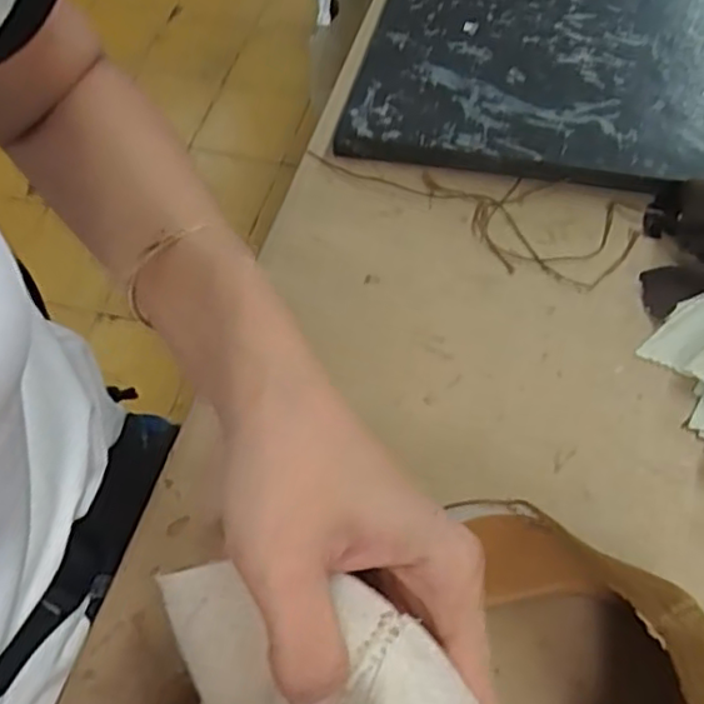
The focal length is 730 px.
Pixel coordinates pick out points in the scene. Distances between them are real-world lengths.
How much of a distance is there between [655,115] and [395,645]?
1.142ft

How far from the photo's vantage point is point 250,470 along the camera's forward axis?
0.674 ft

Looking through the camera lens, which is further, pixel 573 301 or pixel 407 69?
pixel 407 69

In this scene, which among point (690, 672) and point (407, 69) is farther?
point (407, 69)

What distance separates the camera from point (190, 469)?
0.36 m

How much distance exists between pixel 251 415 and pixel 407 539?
5.7 centimetres

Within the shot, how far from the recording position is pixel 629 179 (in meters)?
0.40

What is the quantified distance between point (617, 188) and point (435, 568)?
293 mm

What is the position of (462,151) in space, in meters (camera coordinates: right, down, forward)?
(0.065, -0.116, 0.419)

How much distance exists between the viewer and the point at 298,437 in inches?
8.26

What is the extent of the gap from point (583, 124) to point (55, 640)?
1.243 feet

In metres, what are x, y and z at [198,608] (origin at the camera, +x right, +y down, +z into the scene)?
(-0.046, 0.078, 0.229)

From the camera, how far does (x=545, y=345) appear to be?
380 mm

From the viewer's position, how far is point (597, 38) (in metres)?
0.45

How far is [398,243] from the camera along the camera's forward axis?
0.42 meters

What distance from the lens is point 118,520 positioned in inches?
15.15

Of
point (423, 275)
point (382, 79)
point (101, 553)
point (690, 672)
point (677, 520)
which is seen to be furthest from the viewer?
point (382, 79)

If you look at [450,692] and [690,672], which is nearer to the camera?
[450,692]

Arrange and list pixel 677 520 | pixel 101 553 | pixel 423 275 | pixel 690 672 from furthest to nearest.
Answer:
pixel 423 275 > pixel 101 553 > pixel 677 520 > pixel 690 672

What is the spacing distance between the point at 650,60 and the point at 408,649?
1.295 feet

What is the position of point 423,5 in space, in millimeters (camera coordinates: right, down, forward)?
(49, -231, 482)

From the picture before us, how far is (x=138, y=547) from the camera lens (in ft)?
1.16

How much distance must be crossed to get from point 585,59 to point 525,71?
0.130 feet
